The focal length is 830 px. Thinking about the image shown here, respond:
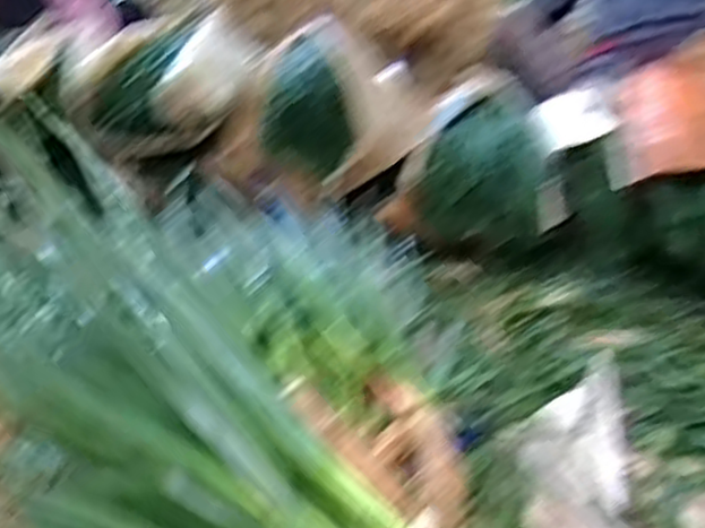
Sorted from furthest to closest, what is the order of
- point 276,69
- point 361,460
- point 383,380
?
point 276,69 → point 383,380 → point 361,460

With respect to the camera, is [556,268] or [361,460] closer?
[361,460]

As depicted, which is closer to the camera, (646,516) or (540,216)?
(646,516)

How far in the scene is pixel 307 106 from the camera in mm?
2099

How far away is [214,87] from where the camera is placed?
6.757ft

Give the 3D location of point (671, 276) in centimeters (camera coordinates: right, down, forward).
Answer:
(67.5, 3.3, 185.9)

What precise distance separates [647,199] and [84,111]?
137.7 centimetres

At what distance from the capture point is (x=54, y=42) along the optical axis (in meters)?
2.311

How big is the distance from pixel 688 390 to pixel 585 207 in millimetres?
625

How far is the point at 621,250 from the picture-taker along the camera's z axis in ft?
6.117

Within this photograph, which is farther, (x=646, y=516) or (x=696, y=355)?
(x=696, y=355)

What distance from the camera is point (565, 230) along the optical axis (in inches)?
74.74

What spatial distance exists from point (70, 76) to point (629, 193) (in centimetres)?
138.3

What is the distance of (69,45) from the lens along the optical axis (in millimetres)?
2287

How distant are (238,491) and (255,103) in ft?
5.790

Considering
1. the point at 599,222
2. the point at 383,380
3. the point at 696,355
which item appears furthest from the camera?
the point at 599,222

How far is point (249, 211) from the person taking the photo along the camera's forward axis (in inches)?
40.30

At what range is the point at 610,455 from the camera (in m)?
0.907

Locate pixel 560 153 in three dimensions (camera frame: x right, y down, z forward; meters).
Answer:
(0.489, -0.258, 2.080)

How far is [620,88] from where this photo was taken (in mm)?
2059

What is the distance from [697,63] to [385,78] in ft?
2.346

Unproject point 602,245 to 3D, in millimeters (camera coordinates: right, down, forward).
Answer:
(535, -33, 1876)

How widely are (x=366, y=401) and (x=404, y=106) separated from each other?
156.9 cm
